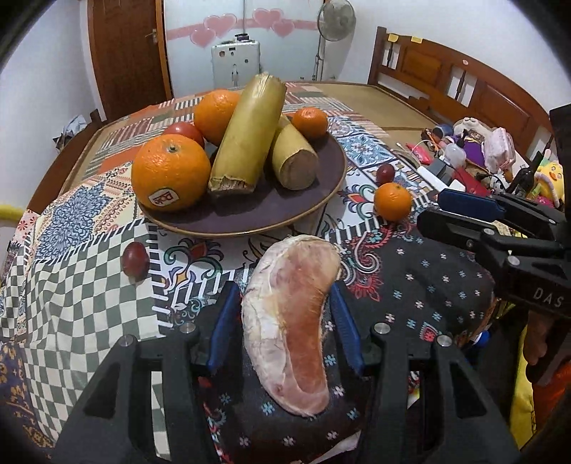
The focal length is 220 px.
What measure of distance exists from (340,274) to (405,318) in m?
0.053

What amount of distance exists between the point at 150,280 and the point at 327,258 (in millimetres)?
122

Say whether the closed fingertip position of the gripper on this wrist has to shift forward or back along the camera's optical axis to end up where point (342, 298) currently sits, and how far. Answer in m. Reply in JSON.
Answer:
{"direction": "back", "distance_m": 0.034}

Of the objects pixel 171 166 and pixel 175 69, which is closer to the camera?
pixel 171 166

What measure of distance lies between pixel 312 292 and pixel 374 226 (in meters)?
0.089

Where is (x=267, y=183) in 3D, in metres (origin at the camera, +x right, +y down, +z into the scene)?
(-0.015, -0.040, 0.180)

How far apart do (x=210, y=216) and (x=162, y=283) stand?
0.194 ft

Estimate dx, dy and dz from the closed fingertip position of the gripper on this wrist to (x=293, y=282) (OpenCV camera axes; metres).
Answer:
(0.004, -0.008, -0.020)

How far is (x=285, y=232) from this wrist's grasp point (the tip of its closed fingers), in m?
0.044

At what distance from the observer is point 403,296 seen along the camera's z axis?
5.05 inches

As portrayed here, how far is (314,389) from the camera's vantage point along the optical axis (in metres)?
0.082

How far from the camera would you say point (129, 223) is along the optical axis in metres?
0.165

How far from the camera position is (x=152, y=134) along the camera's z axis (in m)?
0.677

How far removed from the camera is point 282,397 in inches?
3.06

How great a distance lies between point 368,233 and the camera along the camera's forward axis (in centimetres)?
16.4

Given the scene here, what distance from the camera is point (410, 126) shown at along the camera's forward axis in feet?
2.726

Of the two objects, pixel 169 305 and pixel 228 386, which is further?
pixel 169 305

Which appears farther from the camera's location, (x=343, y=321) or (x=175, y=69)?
(x=175, y=69)

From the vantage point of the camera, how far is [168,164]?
0.122 metres

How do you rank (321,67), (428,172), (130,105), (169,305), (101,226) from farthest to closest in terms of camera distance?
(130,105), (321,67), (428,172), (101,226), (169,305)

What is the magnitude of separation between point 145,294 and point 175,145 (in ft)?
0.342

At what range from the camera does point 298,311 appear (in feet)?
0.335

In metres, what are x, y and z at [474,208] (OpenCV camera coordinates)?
(0.144, -0.017, 0.122)

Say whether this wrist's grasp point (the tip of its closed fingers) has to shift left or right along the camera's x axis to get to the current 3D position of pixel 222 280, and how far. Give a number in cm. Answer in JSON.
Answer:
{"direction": "left", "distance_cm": 4.0}

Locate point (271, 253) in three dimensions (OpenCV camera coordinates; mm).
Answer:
(-8, 13, 119)

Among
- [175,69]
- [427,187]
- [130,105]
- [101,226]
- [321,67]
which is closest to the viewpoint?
[101,226]

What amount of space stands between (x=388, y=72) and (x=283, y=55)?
1.029 meters
